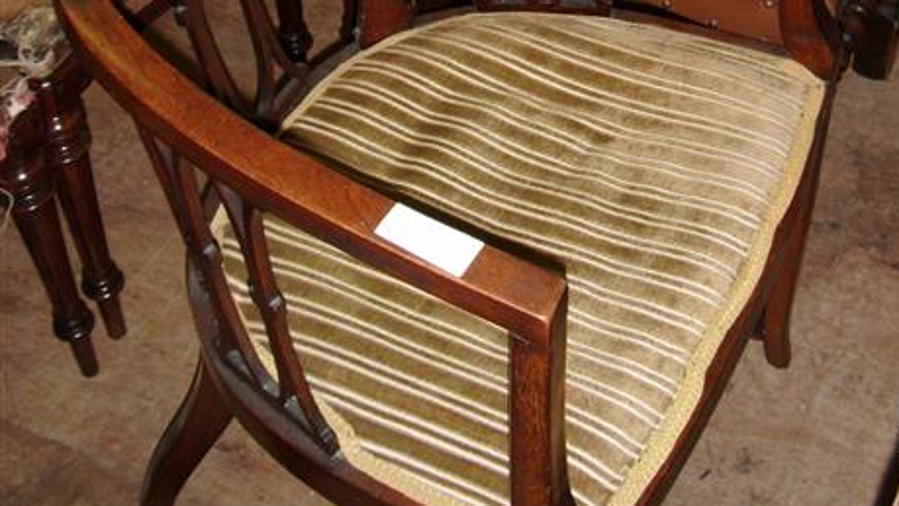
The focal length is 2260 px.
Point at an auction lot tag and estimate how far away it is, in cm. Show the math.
Location: (429, 240)
Edges: (384, 218), (473, 259)
Apparent size = √((473 − 384)² + (259 − 218)²) = 98 px
Physical size ≈ 6.3 cm
Distance = focal length × physical size ÷ apparent size = 2260 × 6.3 ÷ 98 = 145.3 cm
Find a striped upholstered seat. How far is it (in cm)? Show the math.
Location: (567, 191)
Edges: (343, 438), (749, 50)
Apparent size = √((749 − 343)² + (438 − 50)²) = 562 px
Physical size ≈ 44.4 cm
Distance = focal length × physical size ÷ apparent size = 2260 × 44.4 ÷ 562 = 178.5 cm
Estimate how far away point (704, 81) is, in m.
1.889
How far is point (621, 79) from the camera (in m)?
1.896
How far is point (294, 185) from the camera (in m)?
1.488
